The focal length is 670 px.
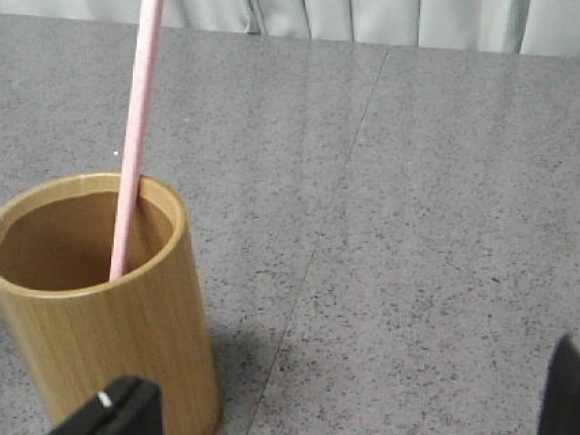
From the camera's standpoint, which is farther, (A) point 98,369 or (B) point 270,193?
(B) point 270,193

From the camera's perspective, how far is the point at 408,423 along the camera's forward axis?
0.346 meters

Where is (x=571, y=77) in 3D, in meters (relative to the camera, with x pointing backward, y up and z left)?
(-0.650, 0.138, -0.278)

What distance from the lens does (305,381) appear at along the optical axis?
14.66 inches

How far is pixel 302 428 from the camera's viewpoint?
0.347 meters

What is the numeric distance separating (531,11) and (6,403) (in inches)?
23.22

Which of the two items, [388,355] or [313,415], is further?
[388,355]

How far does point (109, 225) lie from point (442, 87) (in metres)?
0.420

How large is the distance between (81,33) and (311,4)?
26.4 cm

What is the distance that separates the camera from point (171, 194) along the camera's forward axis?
298mm

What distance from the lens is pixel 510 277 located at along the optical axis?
0.430 metres

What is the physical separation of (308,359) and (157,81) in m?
0.393

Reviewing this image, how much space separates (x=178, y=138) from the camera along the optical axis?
0.590 m

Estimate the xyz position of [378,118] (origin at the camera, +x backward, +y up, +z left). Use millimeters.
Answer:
(-605, 90, -81)

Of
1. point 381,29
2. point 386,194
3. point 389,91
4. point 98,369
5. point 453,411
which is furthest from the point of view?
point 381,29

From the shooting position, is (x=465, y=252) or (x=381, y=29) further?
(x=381, y=29)

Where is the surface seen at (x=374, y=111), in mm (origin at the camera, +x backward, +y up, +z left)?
(-614, 97, -78)

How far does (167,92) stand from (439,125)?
26.4cm

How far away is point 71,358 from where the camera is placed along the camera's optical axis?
0.270m

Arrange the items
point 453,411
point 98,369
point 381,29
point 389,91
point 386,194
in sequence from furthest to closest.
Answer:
point 381,29 → point 389,91 → point 386,194 → point 453,411 → point 98,369

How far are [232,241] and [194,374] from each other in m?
0.172

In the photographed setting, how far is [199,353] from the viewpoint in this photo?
31.3 cm

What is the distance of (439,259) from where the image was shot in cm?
44.8
